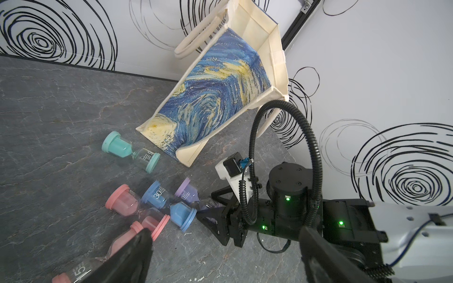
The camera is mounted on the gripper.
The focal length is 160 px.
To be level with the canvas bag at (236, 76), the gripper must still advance twenty-five centimetres.
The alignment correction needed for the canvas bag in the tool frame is two centimetres to the right and six centimetres up.
